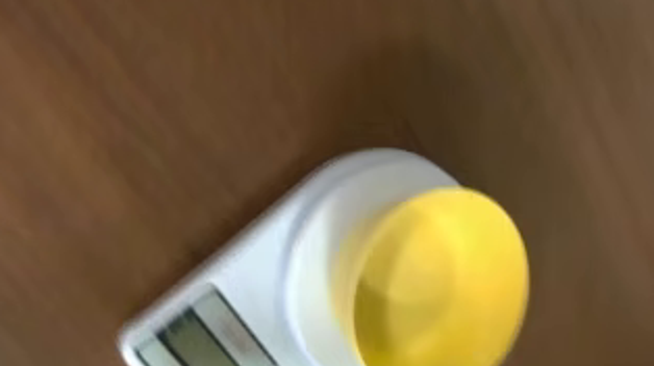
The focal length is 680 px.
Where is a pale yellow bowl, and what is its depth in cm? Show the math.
Location: (434, 265)
Endpoints: (353, 340), (524, 250)
Apparent span = sqrt((524 - 353)^2 + (340 - 250)^2) = 193 px
Actual span: about 11.3 cm
Depth = focal length * actual span / apparent span = 680 * 11.3 / 193 = 39.8 cm
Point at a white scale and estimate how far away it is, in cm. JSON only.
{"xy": [238, 348], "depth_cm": 38.6}
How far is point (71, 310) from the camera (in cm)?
36.2
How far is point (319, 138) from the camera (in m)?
0.418
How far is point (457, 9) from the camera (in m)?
0.454
